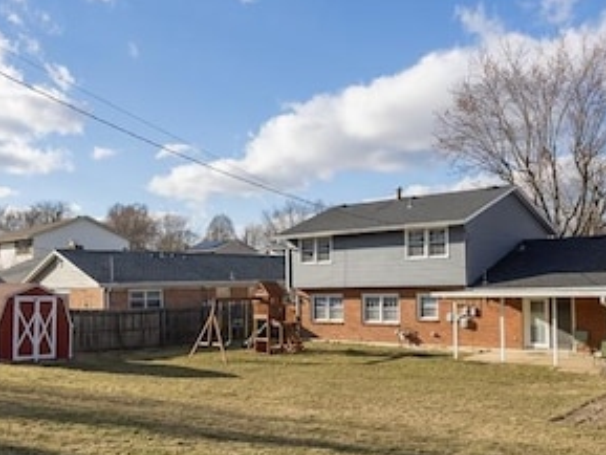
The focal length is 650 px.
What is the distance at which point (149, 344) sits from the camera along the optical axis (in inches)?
1000

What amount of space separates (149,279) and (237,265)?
23.9 ft

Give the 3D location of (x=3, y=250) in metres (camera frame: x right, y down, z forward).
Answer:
(-24.18, 1.99, 52.34)

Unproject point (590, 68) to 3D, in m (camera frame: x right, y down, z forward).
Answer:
(13.49, -7.37, 31.41)

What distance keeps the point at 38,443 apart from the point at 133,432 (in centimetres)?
134

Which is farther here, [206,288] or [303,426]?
[206,288]

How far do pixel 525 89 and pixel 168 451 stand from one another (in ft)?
95.7

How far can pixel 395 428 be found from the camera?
33.4 ft

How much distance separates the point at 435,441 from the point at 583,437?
2397 millimetres

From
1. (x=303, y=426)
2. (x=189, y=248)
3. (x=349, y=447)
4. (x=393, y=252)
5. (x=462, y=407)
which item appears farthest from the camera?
(x=189, y=248)

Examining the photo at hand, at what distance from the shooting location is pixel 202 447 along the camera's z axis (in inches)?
333

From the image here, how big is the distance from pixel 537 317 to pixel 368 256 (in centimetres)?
676

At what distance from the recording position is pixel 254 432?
9.58 meters

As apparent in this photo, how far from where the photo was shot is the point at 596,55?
3127 cm

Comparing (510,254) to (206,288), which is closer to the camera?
(510,254)

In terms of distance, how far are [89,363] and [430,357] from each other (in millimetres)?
10789

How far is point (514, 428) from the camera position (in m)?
10.2

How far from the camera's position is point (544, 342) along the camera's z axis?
70.1 feet

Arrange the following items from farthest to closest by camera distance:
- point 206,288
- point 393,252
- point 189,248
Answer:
point 189,248, point 206,288, point 393,252

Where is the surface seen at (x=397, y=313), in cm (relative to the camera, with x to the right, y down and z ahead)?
(364, 337, 2490)

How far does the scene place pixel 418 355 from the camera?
21.8m

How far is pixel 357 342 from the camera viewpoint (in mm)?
25724

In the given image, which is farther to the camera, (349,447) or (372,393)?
(372,393)
